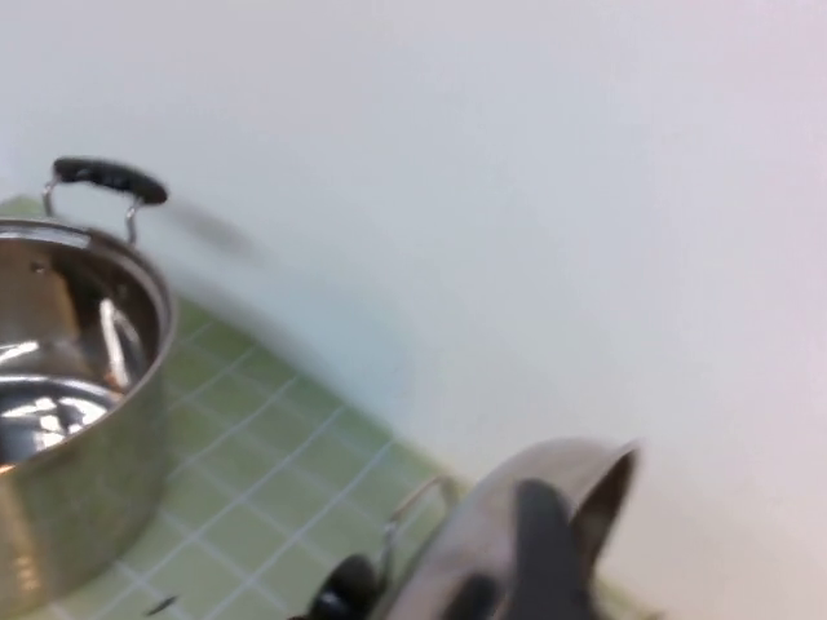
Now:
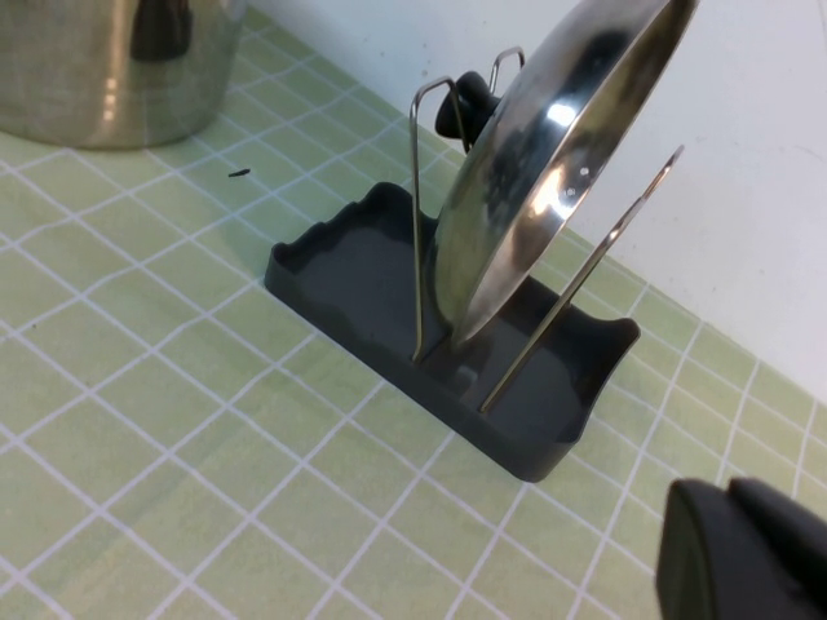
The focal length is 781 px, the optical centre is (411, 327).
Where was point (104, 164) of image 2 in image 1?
out of view
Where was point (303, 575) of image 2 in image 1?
out of view
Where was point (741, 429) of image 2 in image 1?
out of view
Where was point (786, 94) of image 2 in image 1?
out of view
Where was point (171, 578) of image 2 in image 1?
out of view
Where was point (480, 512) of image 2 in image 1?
out of view
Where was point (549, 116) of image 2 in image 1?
out of view
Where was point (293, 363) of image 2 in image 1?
out of view
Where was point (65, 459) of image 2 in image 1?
out of view
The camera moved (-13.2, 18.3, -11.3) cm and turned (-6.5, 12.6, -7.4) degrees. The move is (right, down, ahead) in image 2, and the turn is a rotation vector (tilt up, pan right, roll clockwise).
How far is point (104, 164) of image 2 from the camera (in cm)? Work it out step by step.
Same point in image 1: out of view, so can't triangulate
Depth by eye ≈ 48.0 cm
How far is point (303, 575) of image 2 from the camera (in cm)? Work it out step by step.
Same point in image 1: out of view, so can't triangulate
Depth by eye ≈ 34.9 cm
